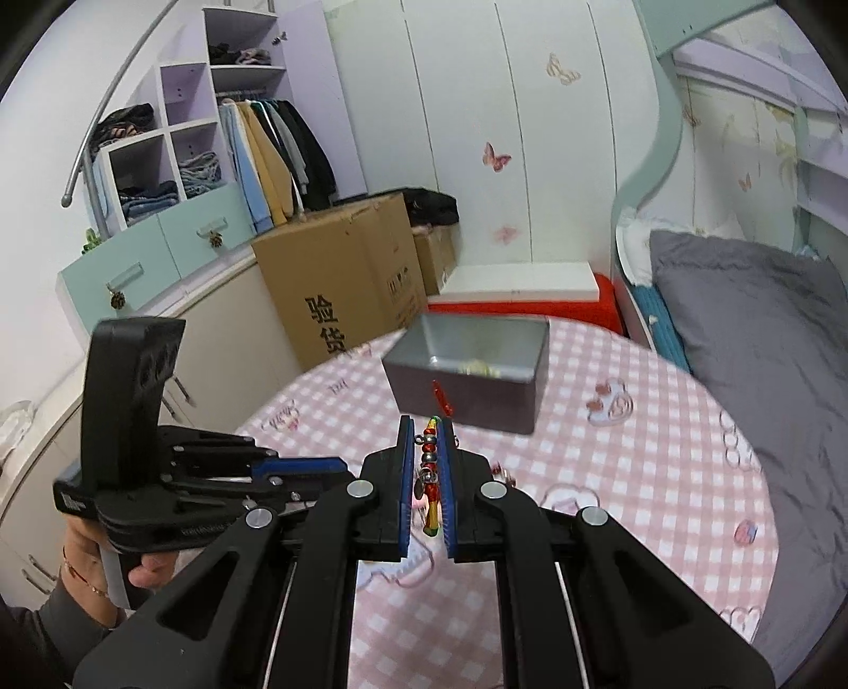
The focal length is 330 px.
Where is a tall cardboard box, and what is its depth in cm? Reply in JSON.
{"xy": [343, 273], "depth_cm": 90.3}
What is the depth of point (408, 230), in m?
1.08
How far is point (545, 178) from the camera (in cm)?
117.9
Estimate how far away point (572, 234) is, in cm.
127.5
